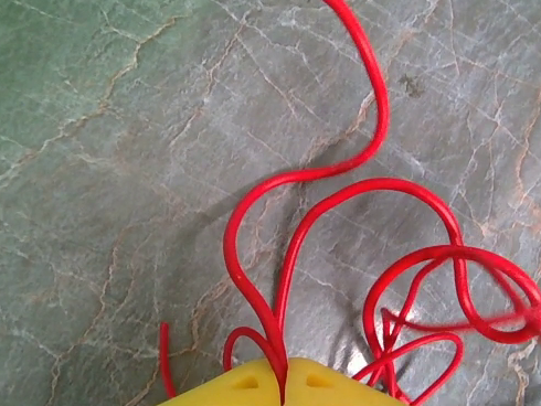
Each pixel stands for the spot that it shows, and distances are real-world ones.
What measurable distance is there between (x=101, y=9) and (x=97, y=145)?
3.4 centimetres

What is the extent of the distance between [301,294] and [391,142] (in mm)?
51

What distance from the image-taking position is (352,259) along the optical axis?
12.0 centimetres

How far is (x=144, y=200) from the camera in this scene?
0.353 feet

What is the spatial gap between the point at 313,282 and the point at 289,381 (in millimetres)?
40

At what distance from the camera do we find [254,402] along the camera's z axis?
2.81 inches

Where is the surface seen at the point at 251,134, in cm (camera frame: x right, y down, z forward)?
(-0.5, -1.8, 11.6)

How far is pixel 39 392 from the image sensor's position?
3.86 inches

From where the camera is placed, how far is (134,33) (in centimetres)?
11.1

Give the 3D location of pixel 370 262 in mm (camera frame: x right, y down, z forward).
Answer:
(28, 17, 121)

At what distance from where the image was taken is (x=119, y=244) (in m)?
0.10

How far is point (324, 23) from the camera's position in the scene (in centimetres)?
12.4

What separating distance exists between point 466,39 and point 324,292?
0.09 metres

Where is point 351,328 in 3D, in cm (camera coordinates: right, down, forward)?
(2.2, 3.5, 11.8)

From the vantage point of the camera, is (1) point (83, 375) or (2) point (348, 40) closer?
(1) point (83, 375)

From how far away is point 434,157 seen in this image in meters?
0.13

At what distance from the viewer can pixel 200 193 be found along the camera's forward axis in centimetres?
11.1

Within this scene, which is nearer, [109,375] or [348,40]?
[109,375]

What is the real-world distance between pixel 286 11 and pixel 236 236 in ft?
0.21

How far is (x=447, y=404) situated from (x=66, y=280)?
110 mm
